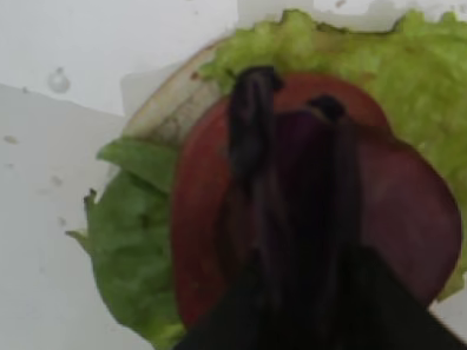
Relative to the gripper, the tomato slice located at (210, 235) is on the left.
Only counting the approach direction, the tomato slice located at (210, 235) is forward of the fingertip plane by 2 centimetres.
